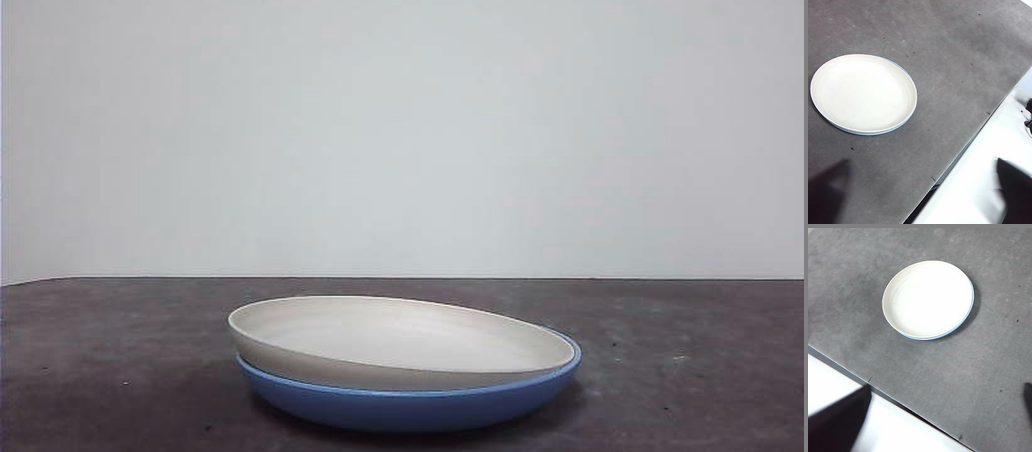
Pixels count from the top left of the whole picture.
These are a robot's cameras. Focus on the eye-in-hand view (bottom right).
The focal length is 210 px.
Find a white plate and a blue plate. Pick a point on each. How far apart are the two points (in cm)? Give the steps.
White plate: pixel (927, 298), depth: about 48.7 cm
Blue plate: pixel (965, 315), depth: about 44.1 cm
Gap across the image: about 9.5 cm
Depth gap = 48.7 - 44.1 = 4.6 cm
Total distance = sqrt(gap across the image^2 + depth gap^2) = sqrt(9.5^2 + 4.6^2) = 10.6 cm
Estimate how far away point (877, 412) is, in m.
0.410
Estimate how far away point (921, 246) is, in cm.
58.4
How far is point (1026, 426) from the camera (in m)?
0.347
